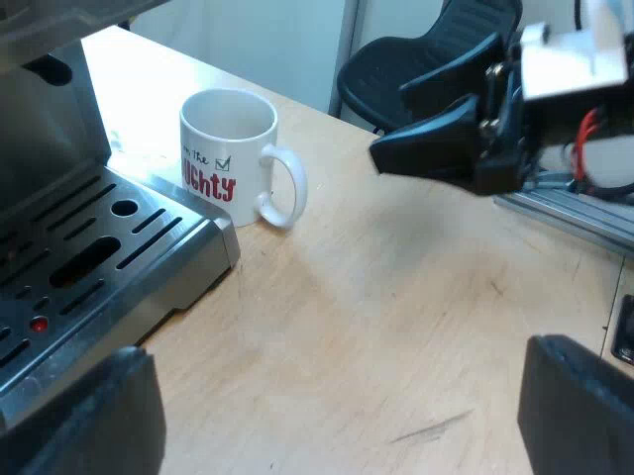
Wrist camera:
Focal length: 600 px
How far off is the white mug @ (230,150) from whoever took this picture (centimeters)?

Roughly 47.1 cm from the viewpoint.

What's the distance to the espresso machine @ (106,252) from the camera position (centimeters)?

Depth: 42.2 cm.

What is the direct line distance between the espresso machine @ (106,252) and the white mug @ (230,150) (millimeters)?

122 mm

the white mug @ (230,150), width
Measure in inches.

About 3.9 in.

